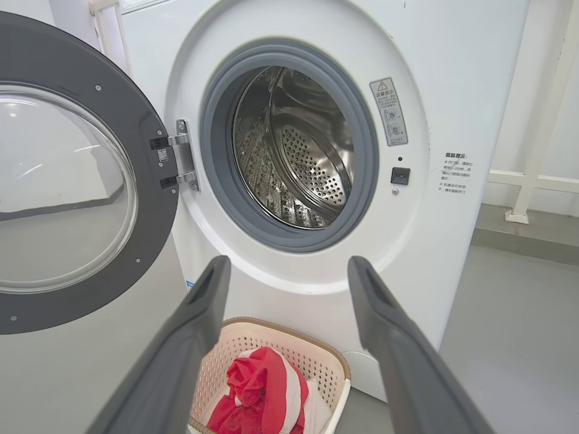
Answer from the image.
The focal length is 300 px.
| the point at <463, 41> depth (from camera) | 31.0 centimeters |
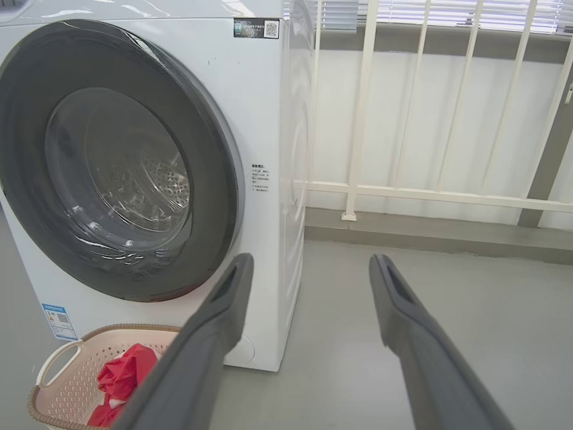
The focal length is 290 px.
| the point at <129, 154> depth (from camera) | 57.8 centimeters |
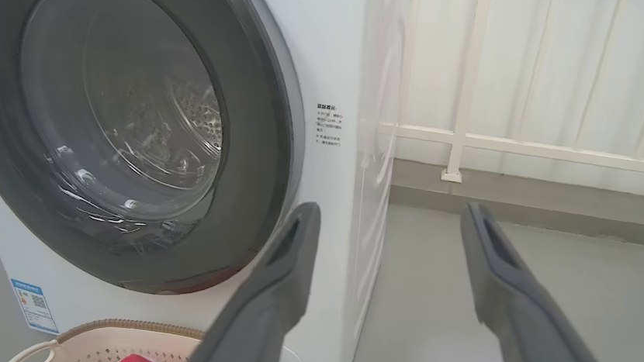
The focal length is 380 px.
| the point at <394, 274> depth (from camera) | 96.8 centimeters |
